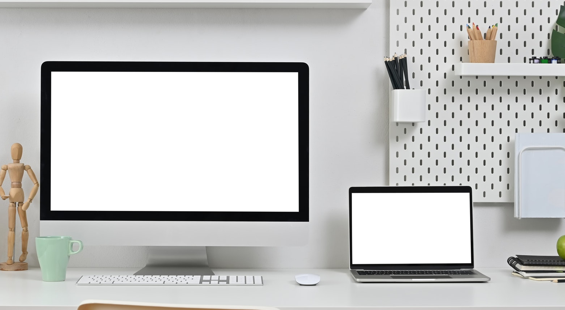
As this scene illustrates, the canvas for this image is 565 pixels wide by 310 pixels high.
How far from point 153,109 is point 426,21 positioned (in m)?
0.84

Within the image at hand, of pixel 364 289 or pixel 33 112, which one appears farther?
pixel 33 112

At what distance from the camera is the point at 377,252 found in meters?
1.47

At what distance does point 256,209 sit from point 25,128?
77 cm

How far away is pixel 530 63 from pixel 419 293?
0.81m

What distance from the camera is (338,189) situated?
5.37 feet

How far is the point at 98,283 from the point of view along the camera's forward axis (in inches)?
51.4

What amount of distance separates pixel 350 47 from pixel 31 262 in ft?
3.77

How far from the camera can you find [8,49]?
1612mm

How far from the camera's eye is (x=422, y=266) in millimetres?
1450

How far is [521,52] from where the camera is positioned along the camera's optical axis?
1626 mm

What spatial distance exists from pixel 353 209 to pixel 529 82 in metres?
0.67

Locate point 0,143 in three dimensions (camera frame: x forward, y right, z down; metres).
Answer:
(1.61, -0.84, -0.03)

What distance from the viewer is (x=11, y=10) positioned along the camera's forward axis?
1.61 m

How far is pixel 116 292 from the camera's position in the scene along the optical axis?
1.24 meters

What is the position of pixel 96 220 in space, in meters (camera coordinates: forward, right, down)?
(1.40, -0.48, 0.17)

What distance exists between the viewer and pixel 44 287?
130 cm

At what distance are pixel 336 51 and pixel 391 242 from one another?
0.59 meters

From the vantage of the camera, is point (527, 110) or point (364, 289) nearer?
point (364, 289)

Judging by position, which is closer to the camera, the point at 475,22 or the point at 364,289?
the point at 364,289

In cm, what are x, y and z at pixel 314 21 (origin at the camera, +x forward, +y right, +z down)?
(163, 10, -40)
